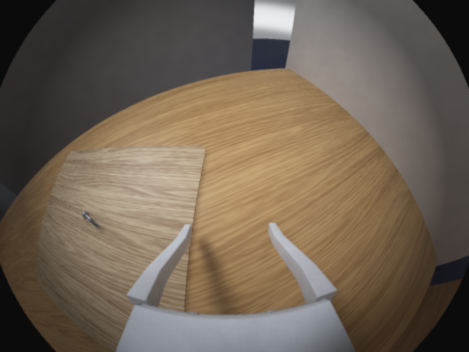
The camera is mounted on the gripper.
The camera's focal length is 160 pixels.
Operator: Give me the fingertip distance to the bolt. (in cm) Roughly is fine. Spell it out.
Robot: Twenty centimetres.
Operator: my fingertips and the surface at (194, 173), less than 4 centimetres apart?
Robot: No.
Operator: Hey, is the surface at (85, 188) within 33 centimetres of your fingertips right now?
Robot: Yes.
Operator: How far does the hand need to go straight ahead to be even with the surface at (245, 85)? (in cm) Roughly is fine. Spell it out.
Robot: Twenty-two centimetres.
Operator: Sideways move to line up with the surface at (245, 85), please. (in cm) Roughly is fine. Spell it out.
Robot: Right four centimetres.
Operator: What up/down adjustment of the end effector, in its own frame, centers it on the surface at (245, 85)? (in cm) Roughly is fine. Spell it out.
Robot: Up twenty centimetres.
